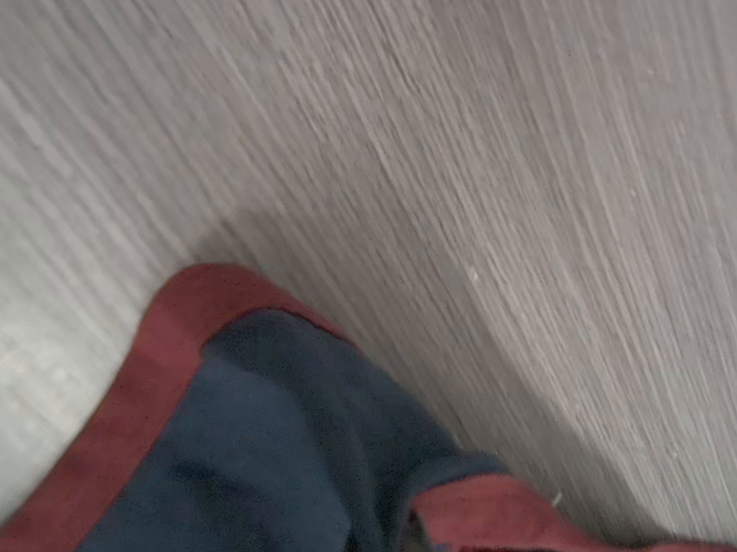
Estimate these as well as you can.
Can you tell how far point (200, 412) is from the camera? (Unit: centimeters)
12.6

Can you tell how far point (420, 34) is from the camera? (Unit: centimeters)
12.6

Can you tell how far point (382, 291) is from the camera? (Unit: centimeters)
13.8

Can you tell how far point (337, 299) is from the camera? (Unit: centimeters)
13.5

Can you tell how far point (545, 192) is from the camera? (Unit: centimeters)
14.8

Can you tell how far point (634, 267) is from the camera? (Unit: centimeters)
16.6

